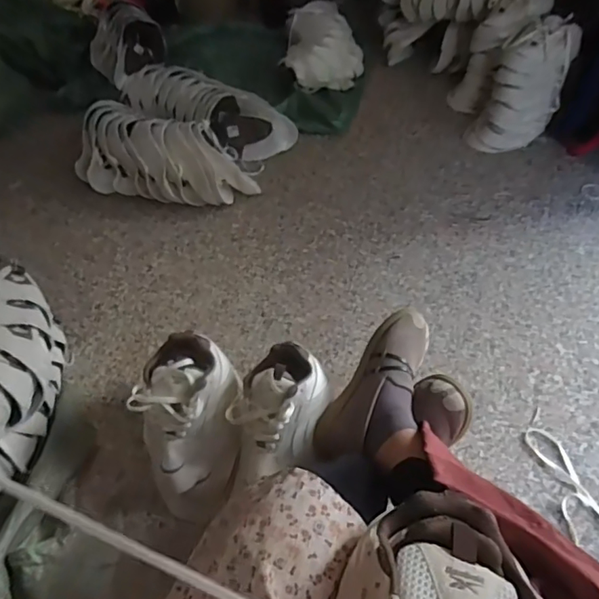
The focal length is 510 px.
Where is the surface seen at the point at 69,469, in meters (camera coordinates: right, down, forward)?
(-0.368, 0.272, 0.820)

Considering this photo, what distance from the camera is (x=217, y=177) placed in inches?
45.90

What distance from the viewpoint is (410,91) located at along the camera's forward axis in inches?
58.86

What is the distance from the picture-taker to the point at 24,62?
1.377m

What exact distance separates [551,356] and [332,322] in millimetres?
406

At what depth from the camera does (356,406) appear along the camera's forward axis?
70.1cm

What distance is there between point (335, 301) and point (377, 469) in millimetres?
472

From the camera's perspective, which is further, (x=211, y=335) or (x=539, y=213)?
(x=539, y=213)

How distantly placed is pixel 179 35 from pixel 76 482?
1501 millimetres

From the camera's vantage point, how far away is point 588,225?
1.141 m

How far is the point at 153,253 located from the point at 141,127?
1.015 feet

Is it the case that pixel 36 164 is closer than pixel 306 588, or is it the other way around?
pixel 306 588

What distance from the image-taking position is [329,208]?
1.208 metres

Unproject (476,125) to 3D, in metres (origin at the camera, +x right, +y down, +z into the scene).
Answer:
(0.475, -0.466, 1.375)

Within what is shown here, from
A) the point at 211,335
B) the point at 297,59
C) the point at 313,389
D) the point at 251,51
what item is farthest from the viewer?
the point at 251,51

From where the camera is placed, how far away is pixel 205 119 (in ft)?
4.231

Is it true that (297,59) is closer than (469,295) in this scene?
No

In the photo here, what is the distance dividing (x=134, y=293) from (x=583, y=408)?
0.873m

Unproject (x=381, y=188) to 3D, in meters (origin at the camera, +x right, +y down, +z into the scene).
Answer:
(0.198, -0.270, 1.243)

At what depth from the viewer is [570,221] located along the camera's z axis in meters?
1.149

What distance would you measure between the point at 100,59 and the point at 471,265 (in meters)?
1.259

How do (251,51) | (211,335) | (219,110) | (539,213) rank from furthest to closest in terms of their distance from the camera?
(251,51), (219,110), (539,213), (211,335)

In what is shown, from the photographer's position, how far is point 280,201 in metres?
1.225
